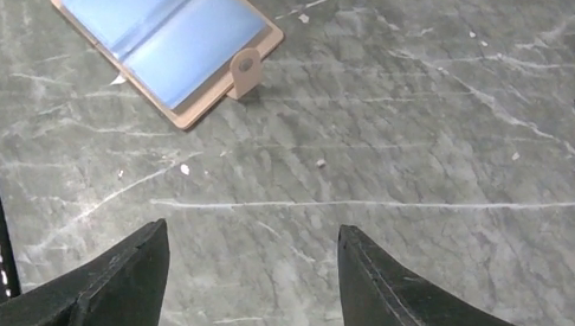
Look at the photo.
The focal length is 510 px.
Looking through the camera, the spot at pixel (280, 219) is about 34.8 cm away.
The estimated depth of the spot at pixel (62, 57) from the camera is 38.9 cm.
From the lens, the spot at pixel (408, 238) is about 34.0 cm away.
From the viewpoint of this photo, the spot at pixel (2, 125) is 37.7 cm away.
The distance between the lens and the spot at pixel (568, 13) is 37.6 cm.
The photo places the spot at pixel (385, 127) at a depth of 36.1 cm.
